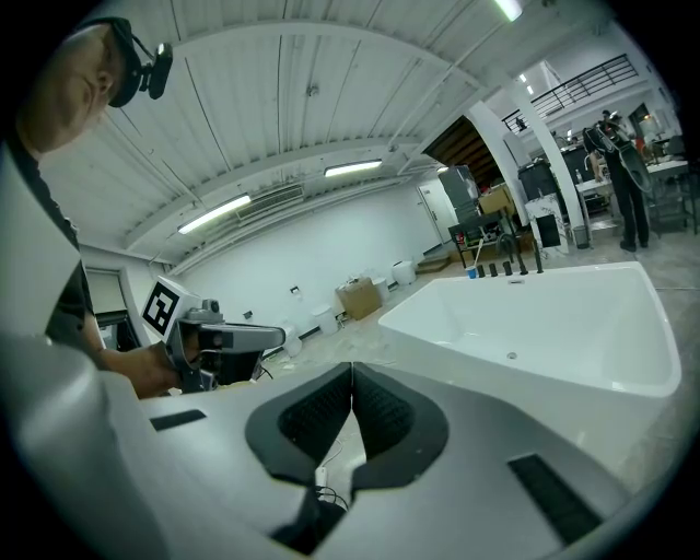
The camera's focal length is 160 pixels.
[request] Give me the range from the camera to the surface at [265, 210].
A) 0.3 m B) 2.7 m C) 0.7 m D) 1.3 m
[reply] B)
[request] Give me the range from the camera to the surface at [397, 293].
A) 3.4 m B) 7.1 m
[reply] A)
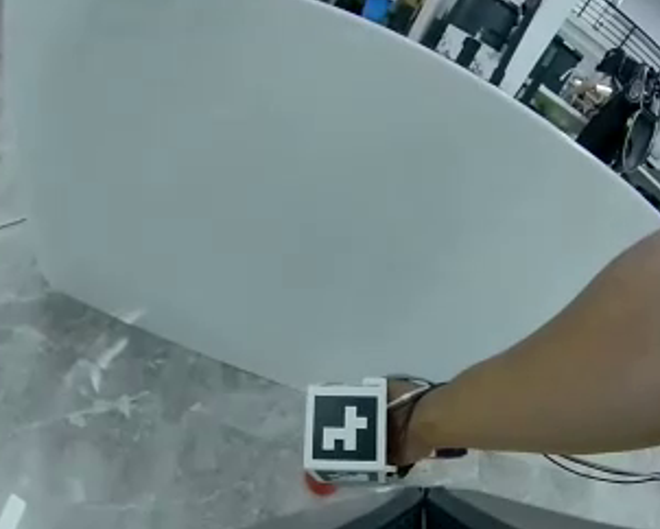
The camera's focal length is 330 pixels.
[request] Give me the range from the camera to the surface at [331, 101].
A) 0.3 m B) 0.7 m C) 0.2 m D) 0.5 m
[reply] A)
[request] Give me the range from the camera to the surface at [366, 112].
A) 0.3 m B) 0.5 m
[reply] A)
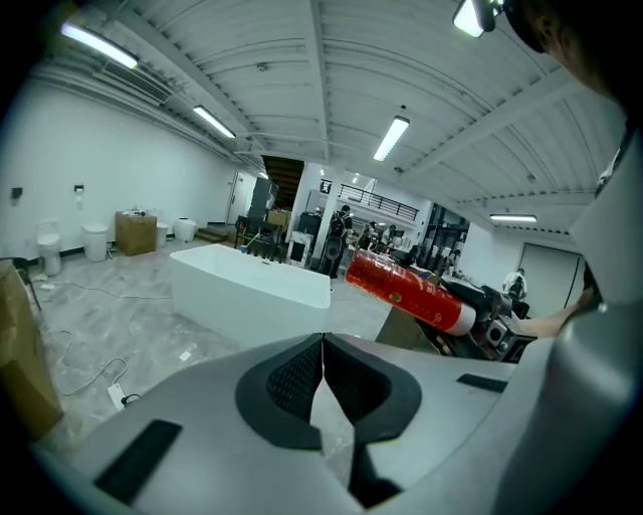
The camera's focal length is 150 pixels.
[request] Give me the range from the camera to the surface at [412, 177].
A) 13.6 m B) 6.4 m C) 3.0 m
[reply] C)
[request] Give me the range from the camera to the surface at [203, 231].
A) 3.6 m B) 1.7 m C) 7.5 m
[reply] A)
